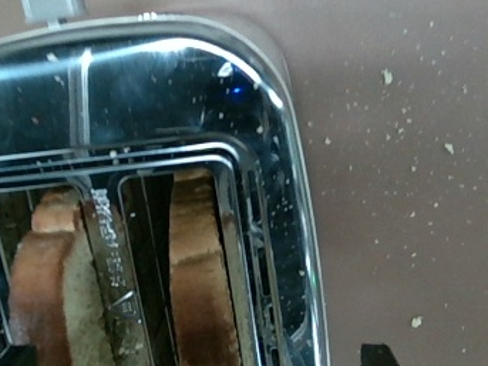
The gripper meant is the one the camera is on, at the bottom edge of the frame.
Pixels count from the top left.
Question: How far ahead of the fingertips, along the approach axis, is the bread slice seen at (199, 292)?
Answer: Approx. 0.013 metres.

